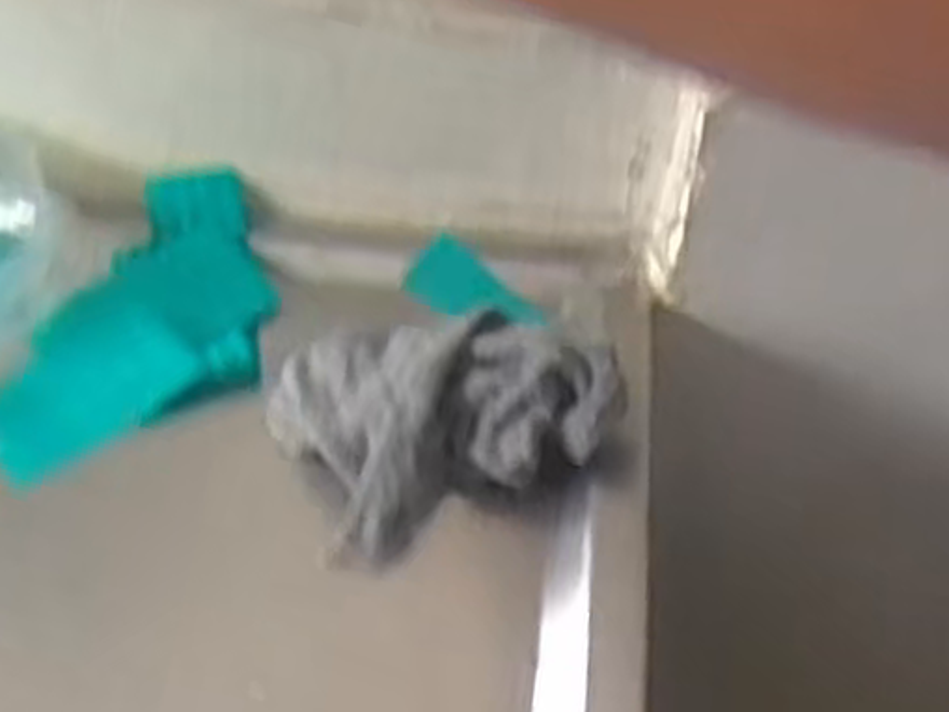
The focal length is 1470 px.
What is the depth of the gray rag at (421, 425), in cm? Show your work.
Edges: (328, 484), (607, 346)
Real span ≈ 11.9 cm
Apparent span = √((607 - 328)² + (484 - 346)²) = 311 px
Depth = focal length × real span / apparent span = 1470 × 11.9 / 311 = 56.2 cm
